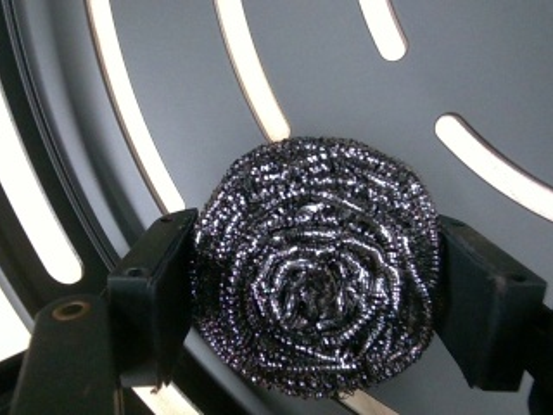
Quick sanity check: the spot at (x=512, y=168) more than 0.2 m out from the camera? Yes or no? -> no
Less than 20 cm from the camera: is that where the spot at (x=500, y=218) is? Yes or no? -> yes
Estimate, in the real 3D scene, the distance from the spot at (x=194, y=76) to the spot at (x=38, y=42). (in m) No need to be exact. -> about 0.05 m
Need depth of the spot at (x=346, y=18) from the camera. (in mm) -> about 108 mm
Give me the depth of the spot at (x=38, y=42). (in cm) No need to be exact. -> about 12 cm
